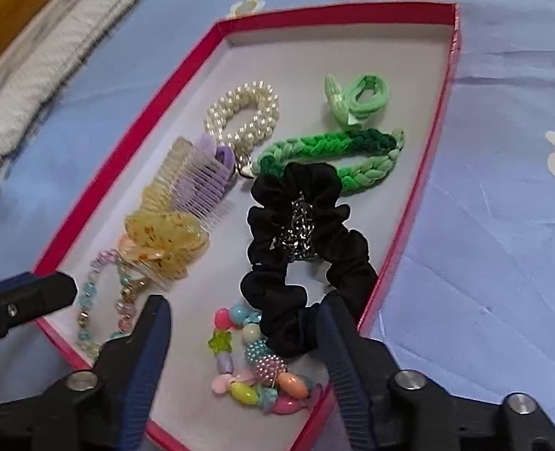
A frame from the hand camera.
Is a black scrunchie visible?

Yes.

Judging from the image, how far is the red-rimmed tray seen at (388, 73) from point (402, 385)?

~21.1 centimetres.

Say the depth of point (241, 76).

~30.2 centimetres.

